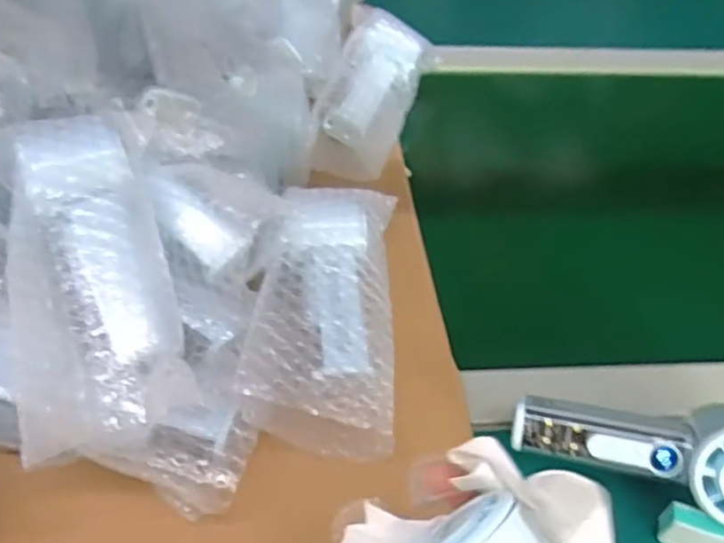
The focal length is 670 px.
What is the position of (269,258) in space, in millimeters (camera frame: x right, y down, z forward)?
(-60, -8, 433)

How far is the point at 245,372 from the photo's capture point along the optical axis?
37.0 cm

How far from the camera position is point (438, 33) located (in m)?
1.51

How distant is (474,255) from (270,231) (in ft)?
3.47

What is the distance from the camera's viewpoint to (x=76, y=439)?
0.34 meters

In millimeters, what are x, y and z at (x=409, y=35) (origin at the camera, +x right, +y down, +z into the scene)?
(46, -229, 652)

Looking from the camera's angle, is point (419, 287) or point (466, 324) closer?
point (419, 287)

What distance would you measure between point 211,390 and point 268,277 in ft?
0.29

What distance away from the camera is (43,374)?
0.34 metres

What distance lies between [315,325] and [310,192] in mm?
124

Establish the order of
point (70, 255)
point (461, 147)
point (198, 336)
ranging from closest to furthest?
point (70, 255), point (198, 336), point (461, 147)

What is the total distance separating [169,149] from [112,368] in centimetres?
16.8

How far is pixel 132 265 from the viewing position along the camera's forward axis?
0.36 meters

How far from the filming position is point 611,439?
15.35 inches

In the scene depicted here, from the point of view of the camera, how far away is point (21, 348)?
347 mm

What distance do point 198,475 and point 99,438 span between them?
5.5cm

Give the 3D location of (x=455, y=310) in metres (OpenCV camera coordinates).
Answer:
(0.206, 0.085, 1.493)

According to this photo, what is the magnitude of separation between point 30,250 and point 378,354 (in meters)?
0.21

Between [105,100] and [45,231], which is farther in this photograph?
[105,100]

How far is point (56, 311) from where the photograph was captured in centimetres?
33.6

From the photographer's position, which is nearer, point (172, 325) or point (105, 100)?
point (172, 325)

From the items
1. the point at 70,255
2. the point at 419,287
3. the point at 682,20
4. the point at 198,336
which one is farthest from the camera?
the point at 682,20

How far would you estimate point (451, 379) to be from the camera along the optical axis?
452 mm
